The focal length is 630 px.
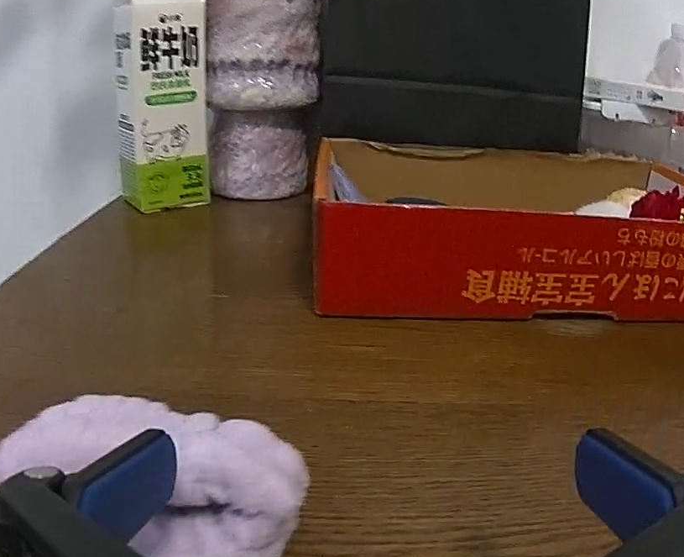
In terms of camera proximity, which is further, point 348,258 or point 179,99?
point 179,99

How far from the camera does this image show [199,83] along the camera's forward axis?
1.834 ft

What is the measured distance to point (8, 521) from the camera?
0.081 meters

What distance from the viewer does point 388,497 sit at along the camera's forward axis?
0.746 ft

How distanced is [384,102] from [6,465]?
0.492 m

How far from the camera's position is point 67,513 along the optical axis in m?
0.081

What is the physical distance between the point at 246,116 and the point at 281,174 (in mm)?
69

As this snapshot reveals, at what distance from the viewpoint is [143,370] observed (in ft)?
1.015

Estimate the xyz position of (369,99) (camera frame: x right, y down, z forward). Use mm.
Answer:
(25, -170, 579)

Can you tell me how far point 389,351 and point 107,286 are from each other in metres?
0.202

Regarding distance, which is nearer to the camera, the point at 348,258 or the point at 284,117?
the point at 348,258

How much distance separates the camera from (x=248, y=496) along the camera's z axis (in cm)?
16.5

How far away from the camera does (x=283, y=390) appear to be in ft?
0.978

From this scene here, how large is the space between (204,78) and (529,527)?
491 millimetres

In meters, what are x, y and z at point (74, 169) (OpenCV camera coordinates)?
(-0.339, -0.137, 0.733)

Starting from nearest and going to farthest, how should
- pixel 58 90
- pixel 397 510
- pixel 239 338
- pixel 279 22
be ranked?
pixel 397 510 < pixel 239 338 < pixel 279 22 < pixel 58 90

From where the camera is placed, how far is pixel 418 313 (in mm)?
372

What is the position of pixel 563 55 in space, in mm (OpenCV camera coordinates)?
(210, -215, 548)

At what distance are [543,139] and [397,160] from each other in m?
0.149

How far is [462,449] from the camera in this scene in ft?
0.843

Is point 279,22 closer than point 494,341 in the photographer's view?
No

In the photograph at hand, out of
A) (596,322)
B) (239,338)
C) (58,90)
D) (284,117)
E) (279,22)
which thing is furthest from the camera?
(58,90)

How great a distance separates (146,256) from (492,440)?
0.307m
